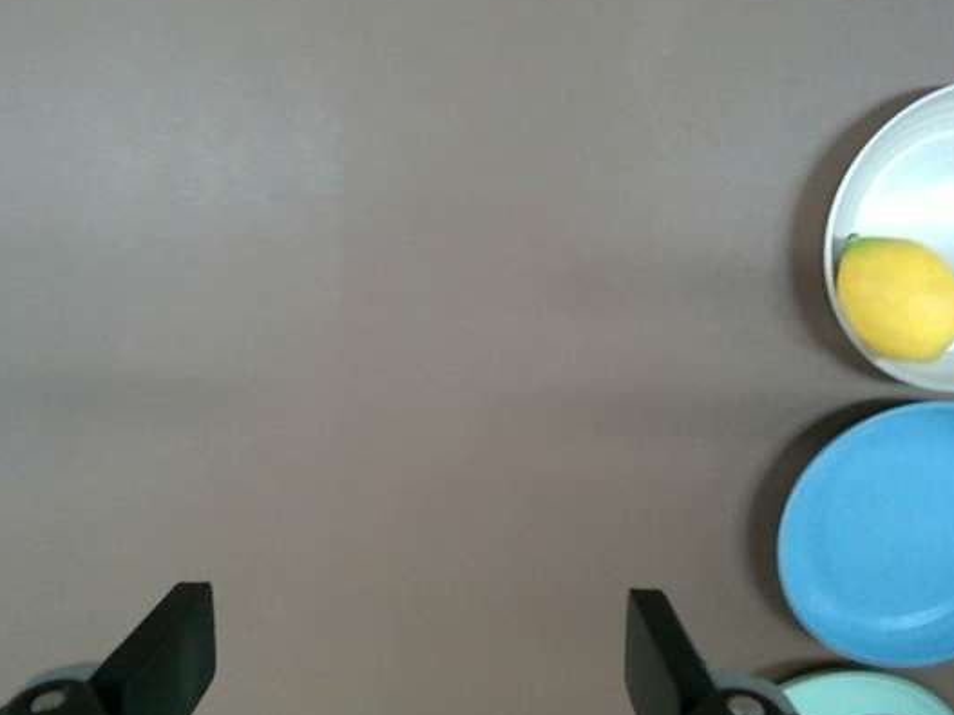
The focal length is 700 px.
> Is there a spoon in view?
No, there is no spoon.
> Teleop check: in the wrist view, should I jog up or down to line up with the yellow lemon at x=900, y=295, and how far? Measure in centimetres. Use signs: + is down.
-7.6
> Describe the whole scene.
A plain grey-brown surface fills most of the view, with a white bowl holding a lemon, a blue dish and a pale green dish along the right edge. Two dark gripper fingers reach in from the bottom, and the space between and above them is empty.
> Could you work out how far sideways the hand has to go to line up with the yellow lemon at x=900, y=295? Measure in centimetres. Use signs: + is right.
27.4
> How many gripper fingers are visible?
Two gripper fingers are visible.
> How far ahead of the fingertips, along the approach axis, is the yellow lemon at x=900, y=295? Measure in centimetres.
26.7
